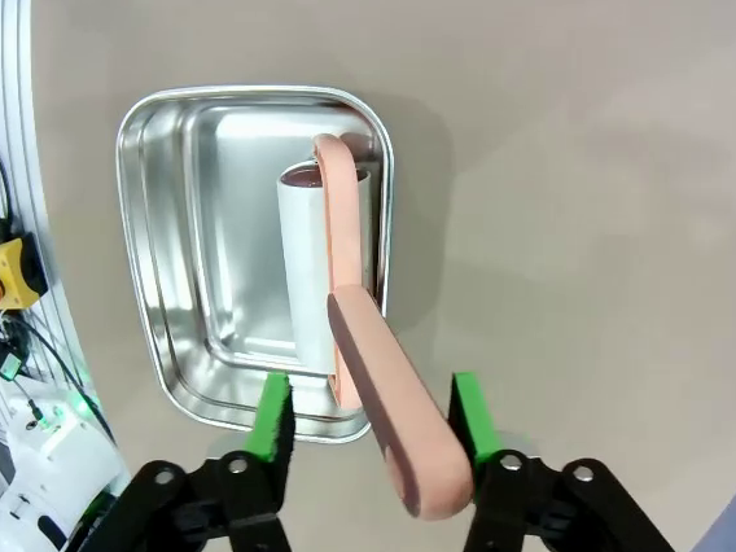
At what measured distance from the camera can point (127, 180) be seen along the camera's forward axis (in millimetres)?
201

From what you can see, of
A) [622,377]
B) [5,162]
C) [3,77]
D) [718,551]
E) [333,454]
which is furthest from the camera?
[718,551]

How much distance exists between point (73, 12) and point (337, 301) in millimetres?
244

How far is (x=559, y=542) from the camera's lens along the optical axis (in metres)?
0.093

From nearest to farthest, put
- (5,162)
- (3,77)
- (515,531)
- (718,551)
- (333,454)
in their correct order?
(515,531)
(333,454)
(3,77)
(5,162)
(718,551)

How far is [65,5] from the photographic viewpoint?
21.5cm

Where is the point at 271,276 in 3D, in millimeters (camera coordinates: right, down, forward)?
(-58, 0, 278)

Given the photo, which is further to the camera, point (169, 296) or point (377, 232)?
point (169, 296)

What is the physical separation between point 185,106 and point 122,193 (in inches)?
2.12

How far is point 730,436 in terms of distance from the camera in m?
0.289

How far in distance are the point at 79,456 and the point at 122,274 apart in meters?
0.431

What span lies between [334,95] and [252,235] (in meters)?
0.118

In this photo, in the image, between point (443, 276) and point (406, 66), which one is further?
point (443, 276)

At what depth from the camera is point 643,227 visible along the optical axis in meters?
0.234

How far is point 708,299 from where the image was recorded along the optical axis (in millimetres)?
245

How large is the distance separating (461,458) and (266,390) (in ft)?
0.198

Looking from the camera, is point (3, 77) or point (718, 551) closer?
point (3, 77)

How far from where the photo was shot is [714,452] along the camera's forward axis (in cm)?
29.9

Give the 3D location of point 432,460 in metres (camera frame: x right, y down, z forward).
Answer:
(0.015, 0.045, 0.108)

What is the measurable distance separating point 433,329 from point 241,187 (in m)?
0.139

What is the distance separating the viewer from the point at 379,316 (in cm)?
17.3

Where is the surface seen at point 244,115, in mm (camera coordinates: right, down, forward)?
(-66, -85, 234)

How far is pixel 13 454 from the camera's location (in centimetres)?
51.6
